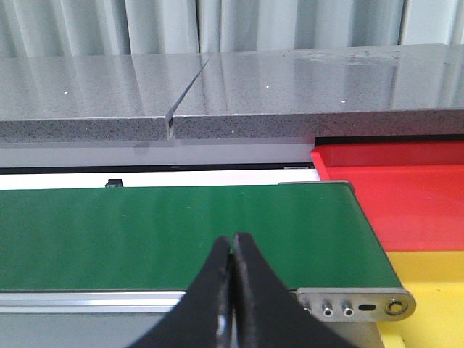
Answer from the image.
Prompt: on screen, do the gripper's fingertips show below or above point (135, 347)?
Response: above

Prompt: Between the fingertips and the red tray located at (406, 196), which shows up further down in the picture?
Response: the fingertips

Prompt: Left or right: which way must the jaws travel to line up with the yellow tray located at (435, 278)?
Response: right

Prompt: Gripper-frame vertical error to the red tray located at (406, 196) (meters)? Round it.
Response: down: 0.14 meters

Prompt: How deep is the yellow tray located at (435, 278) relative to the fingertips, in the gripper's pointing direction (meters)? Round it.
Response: approximately 0.18 meters

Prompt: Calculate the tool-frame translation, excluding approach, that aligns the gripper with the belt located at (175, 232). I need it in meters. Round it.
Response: left: 0.05 meters and down: 0.10 meters

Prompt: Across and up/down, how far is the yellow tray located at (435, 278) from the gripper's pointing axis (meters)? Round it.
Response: right: 0.19 meters and down: 0.15 meters

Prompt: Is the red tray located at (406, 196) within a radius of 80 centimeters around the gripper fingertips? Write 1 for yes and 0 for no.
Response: 1

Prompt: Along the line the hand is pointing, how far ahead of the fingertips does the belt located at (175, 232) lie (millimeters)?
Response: approximately 179 millimeters

